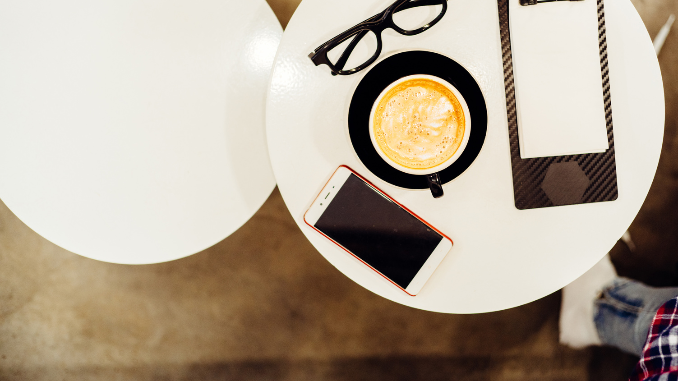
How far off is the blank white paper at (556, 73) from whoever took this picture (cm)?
48.3 centimetres
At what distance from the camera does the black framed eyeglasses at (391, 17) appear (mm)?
481 millimetres
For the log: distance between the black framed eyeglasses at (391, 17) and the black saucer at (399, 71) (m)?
0.056 metres
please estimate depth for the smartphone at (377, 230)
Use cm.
50.5 centimetres
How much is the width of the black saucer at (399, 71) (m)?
0.142 metres
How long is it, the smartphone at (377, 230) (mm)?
143 millimetres
